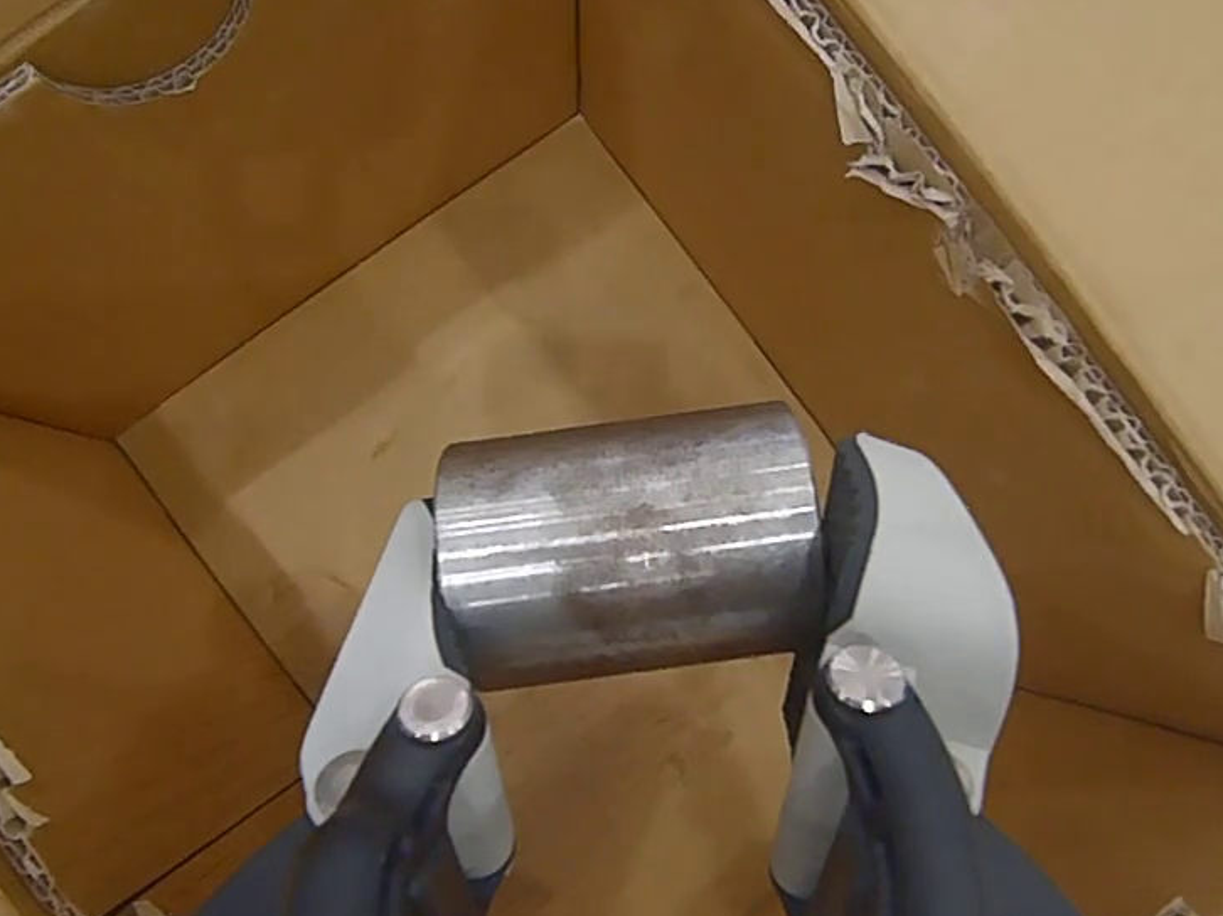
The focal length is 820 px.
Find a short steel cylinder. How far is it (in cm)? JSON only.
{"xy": [588, 551], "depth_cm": 10.3}
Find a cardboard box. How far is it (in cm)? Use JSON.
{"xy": [192, 63], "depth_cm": 18.7}
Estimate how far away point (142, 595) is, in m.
0.247
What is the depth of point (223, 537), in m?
0.296
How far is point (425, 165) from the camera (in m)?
0.284
